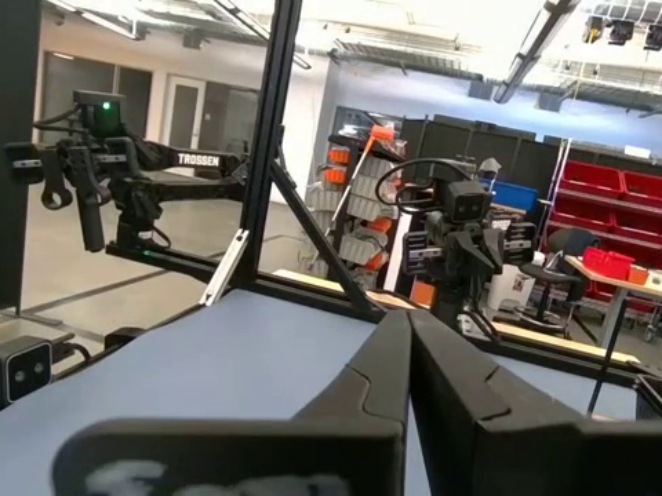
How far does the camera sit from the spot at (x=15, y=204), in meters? Depth: 2.097 meters.
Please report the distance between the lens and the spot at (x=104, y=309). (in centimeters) Its depth is about 246.8 centimeters.
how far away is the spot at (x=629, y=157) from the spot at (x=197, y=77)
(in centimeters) It comes to 399.5 centimeters.
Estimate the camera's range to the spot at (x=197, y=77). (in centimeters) 444.9 centimeters from the camera.
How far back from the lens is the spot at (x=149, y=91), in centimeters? It's roughly 452.0 centimeters from the lens.
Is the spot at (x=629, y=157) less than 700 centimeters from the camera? yes
